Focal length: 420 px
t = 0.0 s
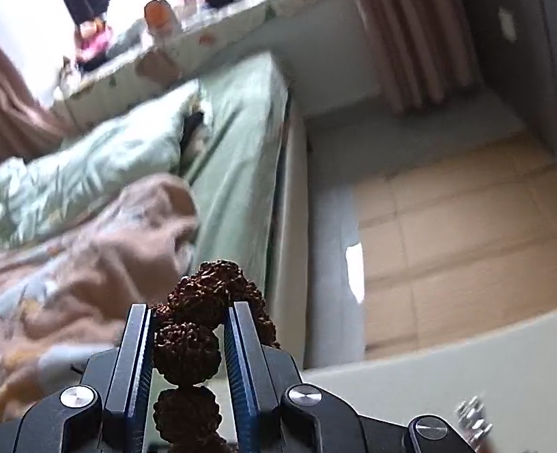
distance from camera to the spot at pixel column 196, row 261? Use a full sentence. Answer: The spot at pixel column 196, row 261 has a depth from the camera of 64.7 centimeters.
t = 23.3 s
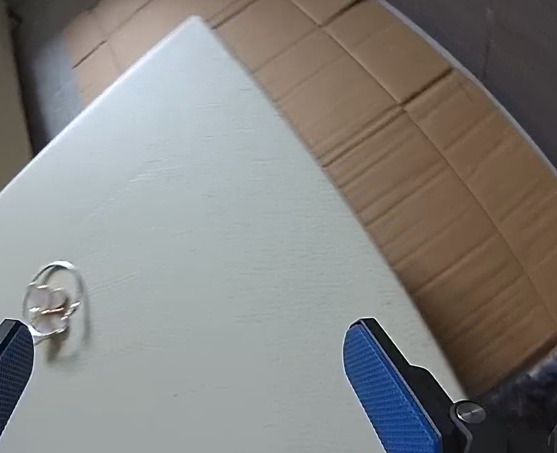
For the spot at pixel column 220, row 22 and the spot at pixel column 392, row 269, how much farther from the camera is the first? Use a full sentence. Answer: The additional distance from the camera to the spot at pixel column 220, row 22, beyond the spot at pixel column 392, row 269, is 70.1 centimeters.
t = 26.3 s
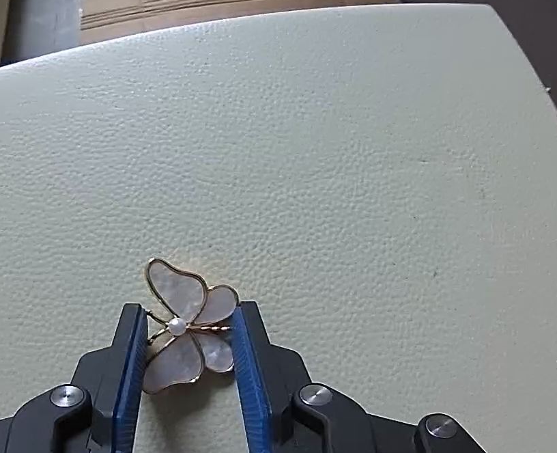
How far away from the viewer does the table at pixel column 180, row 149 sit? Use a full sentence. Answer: From the viewpoint of this photo, the table at pixel column 180, row 149 is 14.5 centimeters away.
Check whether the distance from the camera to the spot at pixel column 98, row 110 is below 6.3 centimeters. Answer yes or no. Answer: No.
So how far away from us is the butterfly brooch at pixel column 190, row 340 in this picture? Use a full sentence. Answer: Relative to the camera, the butterfly brooch at pixel column 190, row 340 sits at a depth of 12.2 centimeters.
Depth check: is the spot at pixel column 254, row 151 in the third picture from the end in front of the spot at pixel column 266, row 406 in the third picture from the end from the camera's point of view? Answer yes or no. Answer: No.
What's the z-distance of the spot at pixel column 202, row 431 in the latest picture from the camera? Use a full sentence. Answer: The picture puts the spot at pixel column 202, row 431 in the latest picture at a depth of 11.6 centimeters.
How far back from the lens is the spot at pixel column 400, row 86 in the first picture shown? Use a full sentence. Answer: The distance between the lens and the spot at pixel column 400, row 86 in the first picture shown is 154.5 centimeters.
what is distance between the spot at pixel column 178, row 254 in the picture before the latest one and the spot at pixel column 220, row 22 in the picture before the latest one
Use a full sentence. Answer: The spot at pixel column 178, row 254 in the picture before the latest one and the spot at pixel column 220, row 22 in the picture before the latest one are 82.0 centimeters apart.
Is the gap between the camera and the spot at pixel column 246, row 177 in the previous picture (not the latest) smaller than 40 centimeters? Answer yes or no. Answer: Yes.
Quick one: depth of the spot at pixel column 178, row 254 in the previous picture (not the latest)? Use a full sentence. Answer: The camera is separated from the spot at pixel column 178, row 254 in the previous picture (not the latest) by 21.4 centimeters.
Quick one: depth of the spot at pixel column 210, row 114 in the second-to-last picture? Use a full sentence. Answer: Looking through the camera, the spot at pixel column 210, row 114 in the second-to-last picture is about 23.1 centimeters away.
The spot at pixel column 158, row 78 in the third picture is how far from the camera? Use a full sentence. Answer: Looking through the camera, the spot at pixel column 158, row 78 in the third picture is about 15.4 centimeters away.
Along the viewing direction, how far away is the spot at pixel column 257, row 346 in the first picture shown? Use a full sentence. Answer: From where the picture was taken, the spot at pixel column 257, row 346 in the first picture shown is about 9.8 centimeters away.
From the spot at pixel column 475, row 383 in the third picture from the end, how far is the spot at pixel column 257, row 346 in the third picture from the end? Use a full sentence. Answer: The direct distance between the spot at pixel column 475, row 383 in the third picture from the end and the spot at pixel column 257, row 346 in the third picture from the end works out to 31.9 centimeters.
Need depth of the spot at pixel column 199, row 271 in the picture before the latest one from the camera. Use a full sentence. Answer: The z-distance from the camera to the spot at pixel column 199, row 271 in the picture before the latest one is 20.8 centimeters.
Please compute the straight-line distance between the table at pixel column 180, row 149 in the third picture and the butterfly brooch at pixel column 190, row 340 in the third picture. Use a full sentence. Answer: Between the table at pixel column 180, row 149 in the third picture and the butterfly brooch at pixel column 190, row 340 in the third picture, the distance is 6.7 centimeters.
